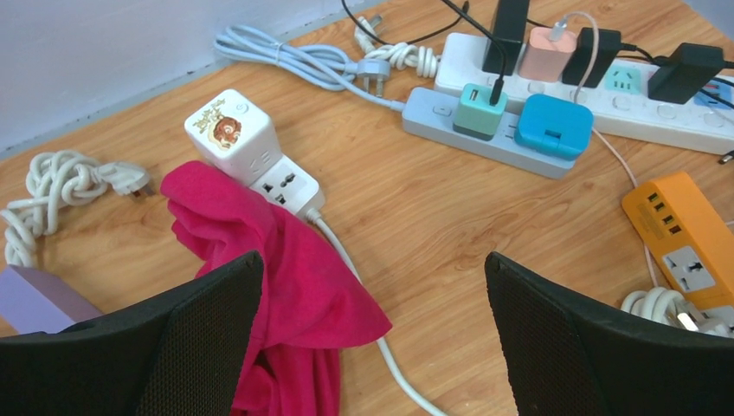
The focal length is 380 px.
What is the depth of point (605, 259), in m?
0.341
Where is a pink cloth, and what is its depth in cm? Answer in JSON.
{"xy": [319, 316], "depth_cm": 27.9}
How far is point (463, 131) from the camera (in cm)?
36.4
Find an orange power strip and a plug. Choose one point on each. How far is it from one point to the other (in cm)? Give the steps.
Orange power strip: pixel (679, 224), depth ≈ 30.0 cm
Plug: pixel (478, 117), depth ≈ 33.7 cm
Offset in the image plane ≈ 18.1 cm
Depth offset = 33.7 - 30.0 = 3.7 cm
Total distance = √(offset in the image plane² + depth offset²) = √(18.1² + 3.7²) = 18.5 cm
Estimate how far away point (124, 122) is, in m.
0.432
